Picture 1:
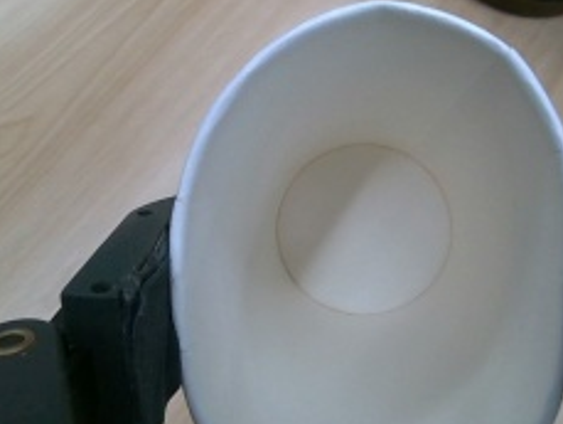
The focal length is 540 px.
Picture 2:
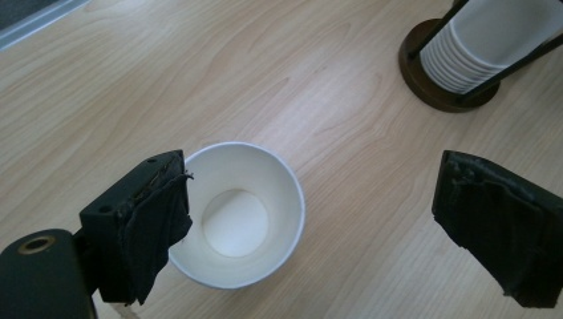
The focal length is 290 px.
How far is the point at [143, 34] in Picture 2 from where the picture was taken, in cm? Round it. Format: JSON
{"value_cm": 27}

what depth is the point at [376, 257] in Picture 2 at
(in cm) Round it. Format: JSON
{"value_cm": 24}

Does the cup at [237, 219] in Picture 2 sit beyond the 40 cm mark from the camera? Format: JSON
{"value": false}

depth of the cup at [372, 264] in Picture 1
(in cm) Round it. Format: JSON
{"value_cm": 16}

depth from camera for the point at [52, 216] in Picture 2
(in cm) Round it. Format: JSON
{"value_cm": 22}

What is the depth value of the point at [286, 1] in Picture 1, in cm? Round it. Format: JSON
{"value_cm": 24}

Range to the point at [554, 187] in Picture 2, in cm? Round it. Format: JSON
{"value_cm": 28}

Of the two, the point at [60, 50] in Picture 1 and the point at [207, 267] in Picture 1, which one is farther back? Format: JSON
{"value": "point at [60, 50] in Picture 1"}

